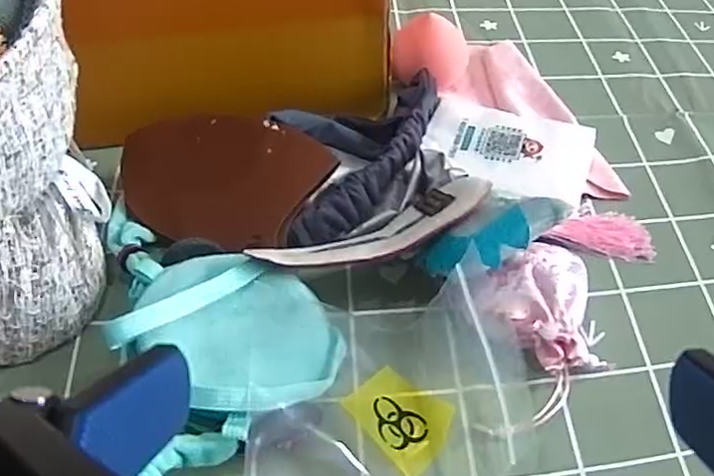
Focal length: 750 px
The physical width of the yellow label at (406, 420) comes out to 4 centimeters.
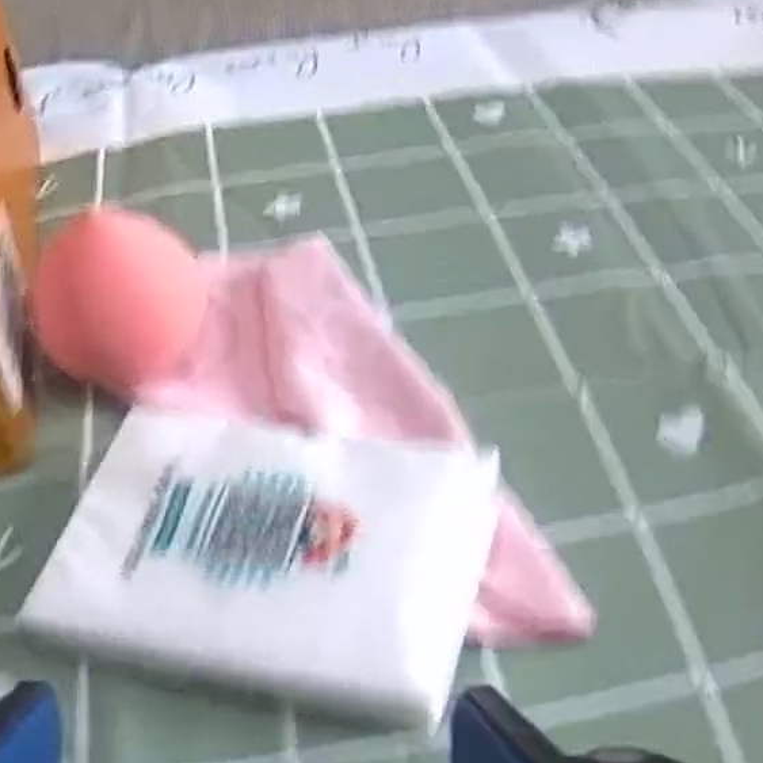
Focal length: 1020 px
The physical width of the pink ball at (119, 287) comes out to 5 centimeters.
